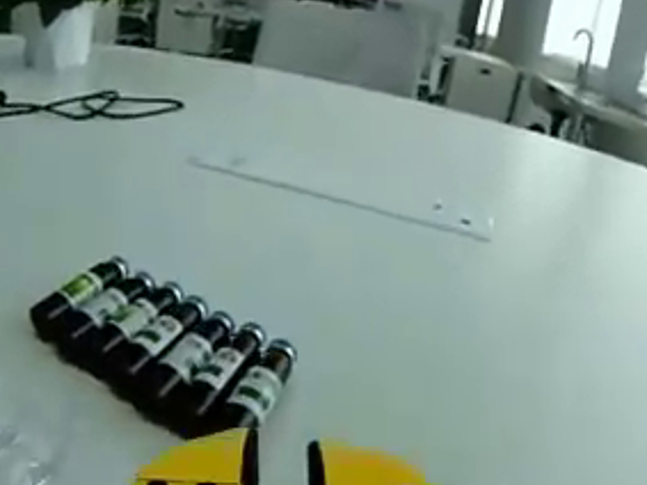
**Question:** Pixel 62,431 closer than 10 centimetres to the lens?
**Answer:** No.

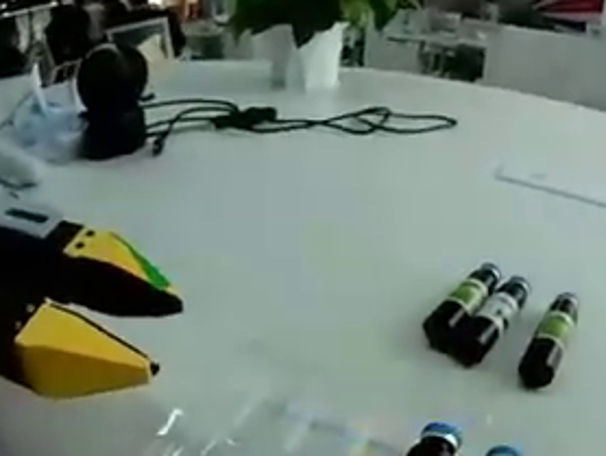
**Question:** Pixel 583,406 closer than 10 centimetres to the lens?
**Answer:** No.

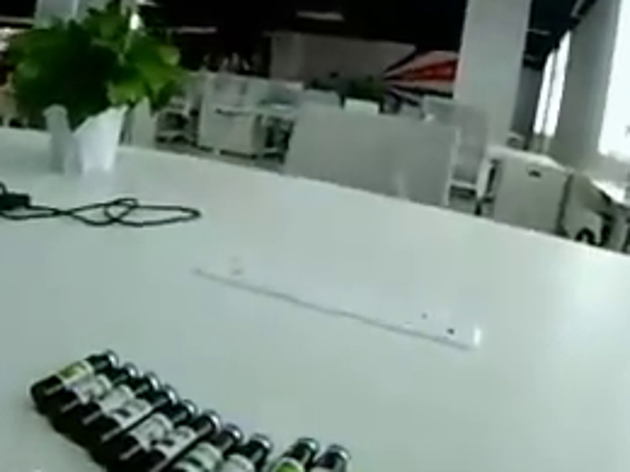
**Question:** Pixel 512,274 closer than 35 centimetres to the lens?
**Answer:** No.

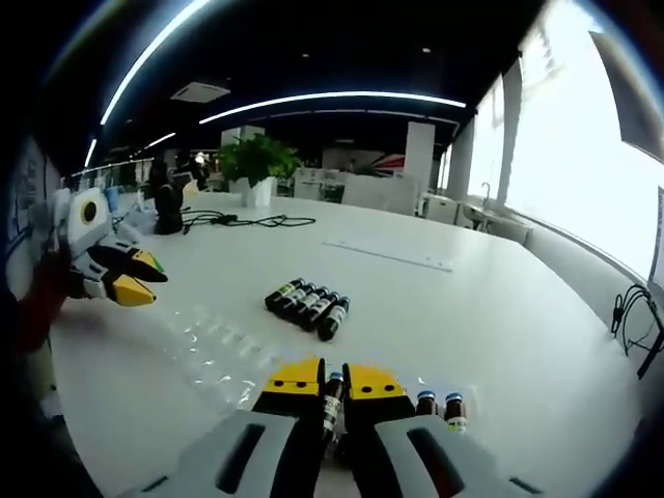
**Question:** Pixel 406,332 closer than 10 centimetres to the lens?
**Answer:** No.

